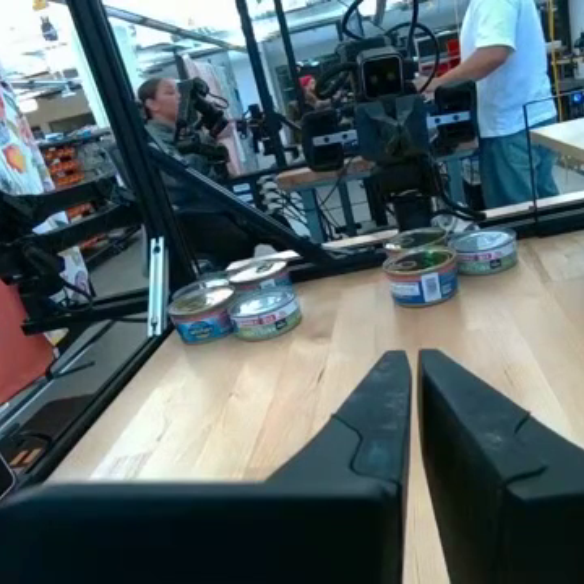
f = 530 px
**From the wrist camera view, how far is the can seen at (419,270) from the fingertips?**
0.449 metres

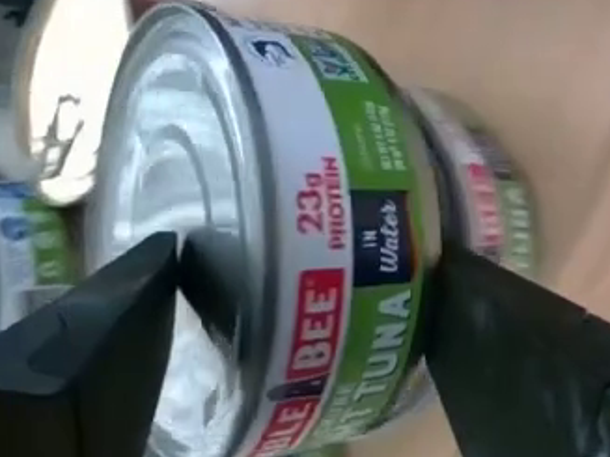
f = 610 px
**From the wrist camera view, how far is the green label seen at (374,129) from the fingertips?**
0.031 metres

